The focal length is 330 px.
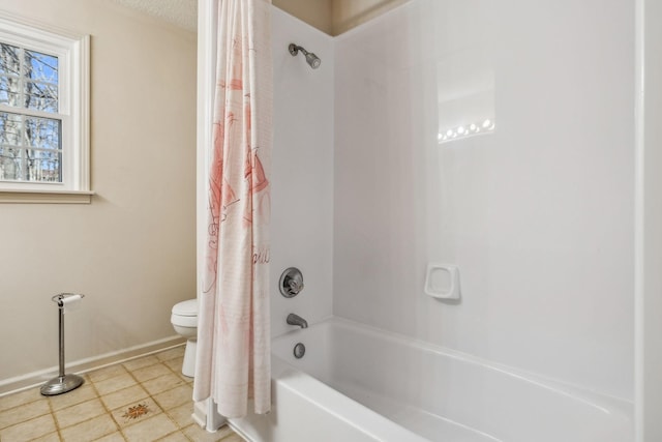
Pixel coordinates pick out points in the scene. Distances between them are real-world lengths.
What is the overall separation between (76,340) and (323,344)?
161 centimetres

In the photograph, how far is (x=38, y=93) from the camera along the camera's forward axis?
6.83ft

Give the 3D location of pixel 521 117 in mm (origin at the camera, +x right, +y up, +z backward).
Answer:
(788, 427, -1345)

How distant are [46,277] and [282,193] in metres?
1.58

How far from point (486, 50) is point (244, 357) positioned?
64.4 inches

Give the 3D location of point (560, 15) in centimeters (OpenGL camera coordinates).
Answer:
(89, 80, -126)

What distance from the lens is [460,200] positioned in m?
1.52

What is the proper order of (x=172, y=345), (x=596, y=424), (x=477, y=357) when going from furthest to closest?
(x=172, y=345) > (x=477, y=357) > (x=596, y=424)

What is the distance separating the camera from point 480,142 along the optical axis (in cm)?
145

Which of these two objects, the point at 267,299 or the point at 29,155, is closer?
the point at 267,299

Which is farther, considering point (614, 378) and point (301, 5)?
point (301, 5)

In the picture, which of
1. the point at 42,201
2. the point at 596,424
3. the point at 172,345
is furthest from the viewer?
the point at 172,345

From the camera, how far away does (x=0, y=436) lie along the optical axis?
1.50m

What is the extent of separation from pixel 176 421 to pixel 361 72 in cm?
209

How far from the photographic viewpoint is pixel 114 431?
1523 millimetres

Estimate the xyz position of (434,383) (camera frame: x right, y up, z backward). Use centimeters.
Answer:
(49, -76, -153)

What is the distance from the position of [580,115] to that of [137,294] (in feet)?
9.03

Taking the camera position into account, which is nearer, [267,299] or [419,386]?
[267,299]

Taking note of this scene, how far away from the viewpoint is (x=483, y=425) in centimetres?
138

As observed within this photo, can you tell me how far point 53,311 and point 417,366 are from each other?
2197mm

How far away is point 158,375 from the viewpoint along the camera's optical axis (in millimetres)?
2082

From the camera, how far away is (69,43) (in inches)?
82.1

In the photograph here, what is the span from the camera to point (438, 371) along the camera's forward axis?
153cm
